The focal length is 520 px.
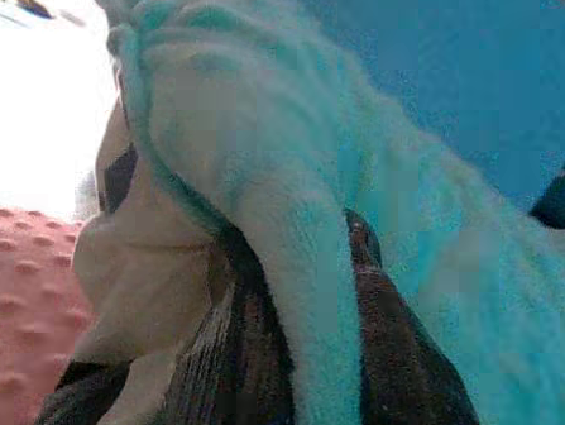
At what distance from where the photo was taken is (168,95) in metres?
0.10

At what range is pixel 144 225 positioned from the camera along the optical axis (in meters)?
0.12

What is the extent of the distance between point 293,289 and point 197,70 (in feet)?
0.18

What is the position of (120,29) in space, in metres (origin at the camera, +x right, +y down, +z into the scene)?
(-0.038, -0.043, 0.119)

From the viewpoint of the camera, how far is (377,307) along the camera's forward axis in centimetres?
6.5

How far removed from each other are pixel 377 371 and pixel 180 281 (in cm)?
6.3

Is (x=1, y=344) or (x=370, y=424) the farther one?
(x=1, y=344)

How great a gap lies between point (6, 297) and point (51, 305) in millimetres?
17

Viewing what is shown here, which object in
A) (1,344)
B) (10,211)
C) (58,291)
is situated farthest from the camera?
(10,211)

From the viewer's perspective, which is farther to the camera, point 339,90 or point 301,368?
point 339,90

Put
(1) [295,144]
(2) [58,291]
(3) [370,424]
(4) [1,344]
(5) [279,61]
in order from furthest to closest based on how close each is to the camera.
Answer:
1. (2) [58,291]
2. (4) [1,344]
3. (5) [279,61]
4. (1) [295,144]
5. (3) [370,424]

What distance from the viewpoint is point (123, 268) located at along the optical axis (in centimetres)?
12.8

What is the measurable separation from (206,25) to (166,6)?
1.3 cm

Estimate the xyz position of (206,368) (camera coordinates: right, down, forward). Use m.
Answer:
(-0.009, 0.018, 0.060)

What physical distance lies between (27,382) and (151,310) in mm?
88

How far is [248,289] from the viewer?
64 millimetres

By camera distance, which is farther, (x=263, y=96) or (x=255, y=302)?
(x=263, y=96)

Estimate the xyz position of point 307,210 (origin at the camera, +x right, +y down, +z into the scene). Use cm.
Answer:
(0.3, 0.0, 6.7)

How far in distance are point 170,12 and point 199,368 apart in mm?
91

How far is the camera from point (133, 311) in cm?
12.3

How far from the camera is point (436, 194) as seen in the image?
0.14m

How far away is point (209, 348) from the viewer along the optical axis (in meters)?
0.06

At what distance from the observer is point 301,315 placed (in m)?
0.06
